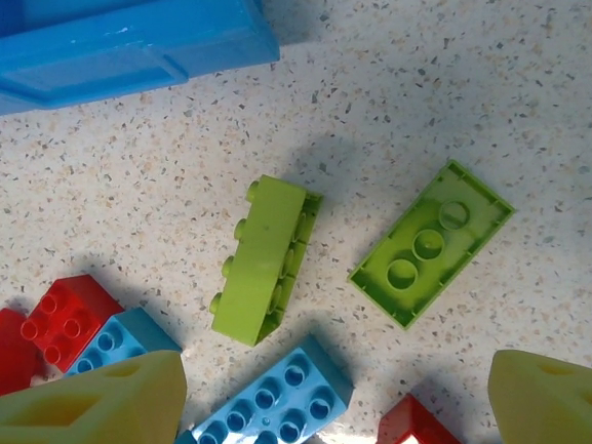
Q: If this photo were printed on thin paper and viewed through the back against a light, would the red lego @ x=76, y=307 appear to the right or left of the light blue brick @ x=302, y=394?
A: right
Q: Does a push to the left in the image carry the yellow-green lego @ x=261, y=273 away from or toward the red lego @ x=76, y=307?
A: toward
